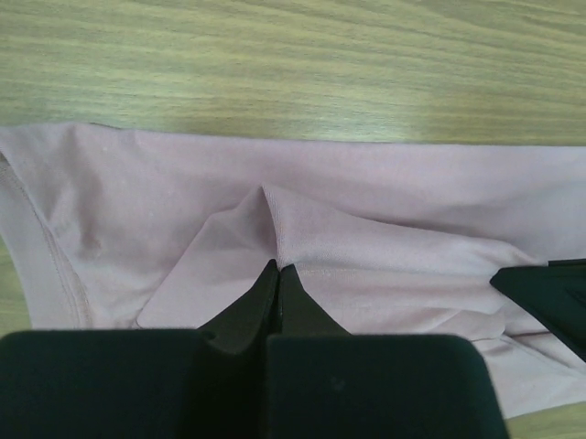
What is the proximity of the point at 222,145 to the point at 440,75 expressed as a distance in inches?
5.49

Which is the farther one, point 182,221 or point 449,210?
point 449,210

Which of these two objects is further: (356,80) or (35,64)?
(356,80)

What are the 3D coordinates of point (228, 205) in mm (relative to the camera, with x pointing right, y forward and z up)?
(-38, 205, 11)

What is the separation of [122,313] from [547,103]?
301 millimetres

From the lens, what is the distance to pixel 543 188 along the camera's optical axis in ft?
0.830

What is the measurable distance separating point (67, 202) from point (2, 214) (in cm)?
3.3

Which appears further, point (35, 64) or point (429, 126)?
point (429, 126)

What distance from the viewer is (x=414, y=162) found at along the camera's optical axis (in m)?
0.225

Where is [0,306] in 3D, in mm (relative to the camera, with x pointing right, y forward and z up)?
(-157, 189, -44)

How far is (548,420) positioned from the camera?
309 mm

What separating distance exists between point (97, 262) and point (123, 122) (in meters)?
0.076

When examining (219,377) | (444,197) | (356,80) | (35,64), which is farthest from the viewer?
(444,197)

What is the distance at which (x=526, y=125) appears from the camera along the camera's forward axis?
0.239 metres

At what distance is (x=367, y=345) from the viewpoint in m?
0.032

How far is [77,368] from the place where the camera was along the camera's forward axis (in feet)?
0.102

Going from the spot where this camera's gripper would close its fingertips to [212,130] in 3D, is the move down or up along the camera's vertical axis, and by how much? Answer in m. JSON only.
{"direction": "up", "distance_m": 0.068}

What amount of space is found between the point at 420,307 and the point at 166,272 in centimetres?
16.5

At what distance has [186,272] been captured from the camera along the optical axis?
0.205m

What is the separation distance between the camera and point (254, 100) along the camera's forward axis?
0.642ft

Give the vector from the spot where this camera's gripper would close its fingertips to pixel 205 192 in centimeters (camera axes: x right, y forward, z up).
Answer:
(-4.4, 5.1, 3.4)

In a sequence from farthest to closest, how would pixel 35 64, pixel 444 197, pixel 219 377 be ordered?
pixel 444 197 > pixel 35 64 > pixel 219 377

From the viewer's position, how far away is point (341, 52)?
0.659ft

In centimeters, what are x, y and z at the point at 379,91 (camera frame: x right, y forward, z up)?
(5.0, 21.1, 7.9)

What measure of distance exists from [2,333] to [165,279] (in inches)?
3.51

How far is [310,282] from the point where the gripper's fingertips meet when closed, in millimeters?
68

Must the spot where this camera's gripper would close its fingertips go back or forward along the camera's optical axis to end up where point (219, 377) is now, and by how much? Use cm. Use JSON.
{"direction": "back", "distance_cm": 10.5}
